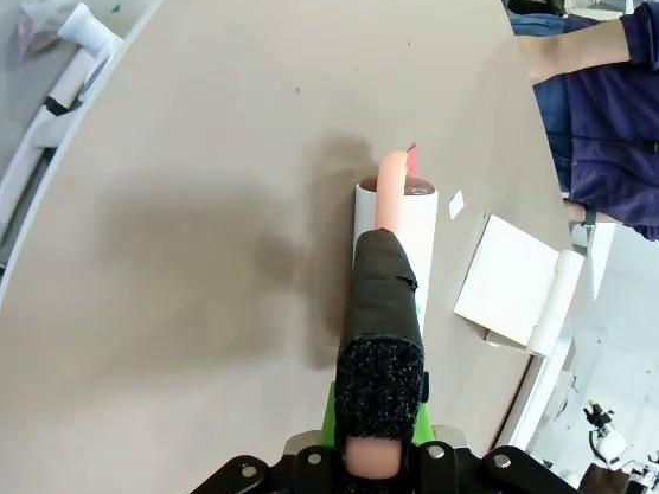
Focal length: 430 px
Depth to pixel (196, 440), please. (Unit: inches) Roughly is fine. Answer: 7 inches.
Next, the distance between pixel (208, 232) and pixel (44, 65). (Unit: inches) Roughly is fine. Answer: 27 inches.
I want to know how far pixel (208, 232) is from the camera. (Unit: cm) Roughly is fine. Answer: 17 centimetres.
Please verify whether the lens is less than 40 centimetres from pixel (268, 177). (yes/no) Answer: Yes.
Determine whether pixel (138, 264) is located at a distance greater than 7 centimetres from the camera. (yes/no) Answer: Yes.
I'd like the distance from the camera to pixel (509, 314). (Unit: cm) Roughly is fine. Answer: 39 centimetres.
